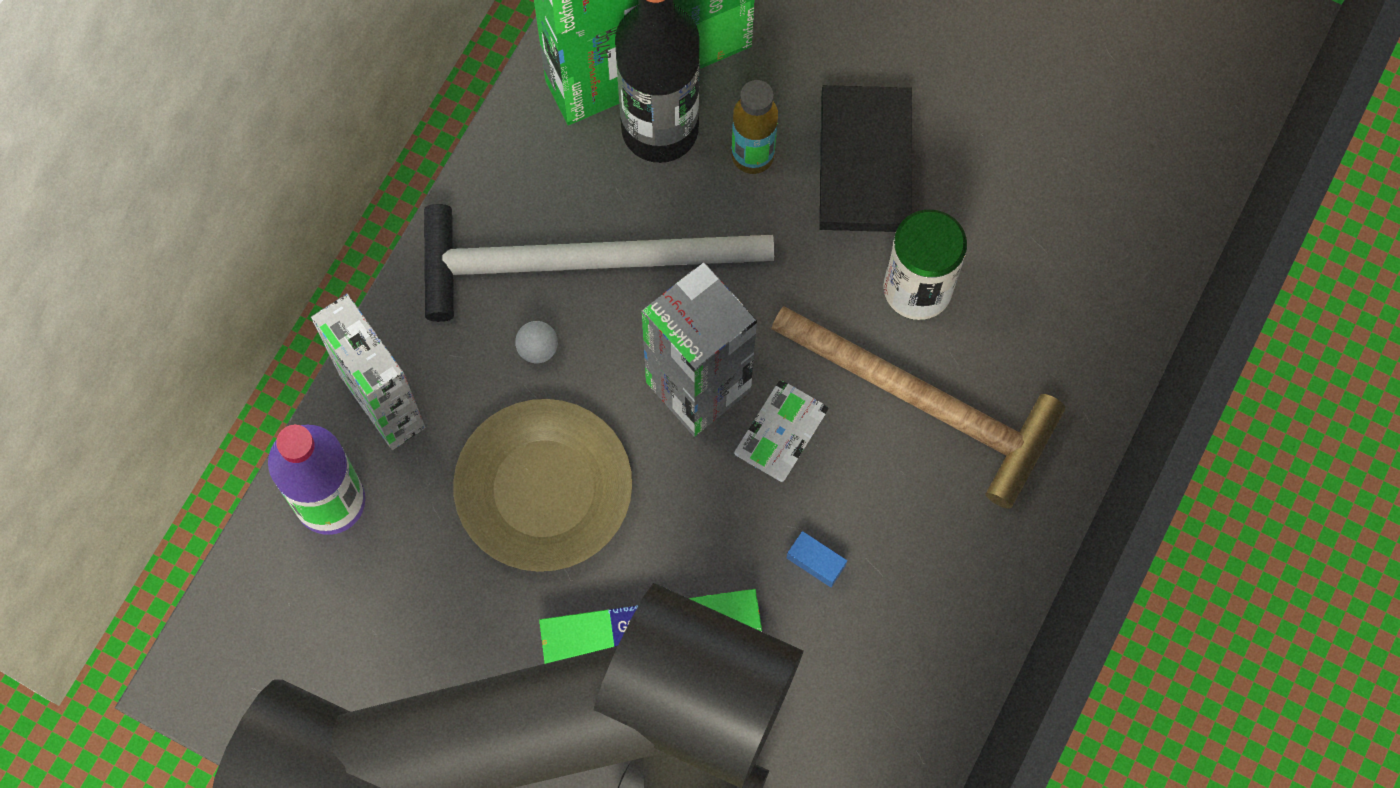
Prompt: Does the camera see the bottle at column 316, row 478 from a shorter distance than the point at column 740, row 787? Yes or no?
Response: No

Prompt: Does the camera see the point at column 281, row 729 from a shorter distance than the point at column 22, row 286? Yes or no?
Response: Yes

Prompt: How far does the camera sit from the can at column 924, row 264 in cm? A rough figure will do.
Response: 195cm

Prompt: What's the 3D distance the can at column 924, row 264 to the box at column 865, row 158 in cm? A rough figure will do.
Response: 18cm

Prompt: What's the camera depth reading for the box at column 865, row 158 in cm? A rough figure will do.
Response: 209cm

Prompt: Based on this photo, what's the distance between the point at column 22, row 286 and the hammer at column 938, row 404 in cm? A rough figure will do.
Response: 91cm

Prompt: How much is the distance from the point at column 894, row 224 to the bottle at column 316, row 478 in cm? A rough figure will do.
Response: 60cm

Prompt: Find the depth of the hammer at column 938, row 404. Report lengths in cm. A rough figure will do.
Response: 201cm

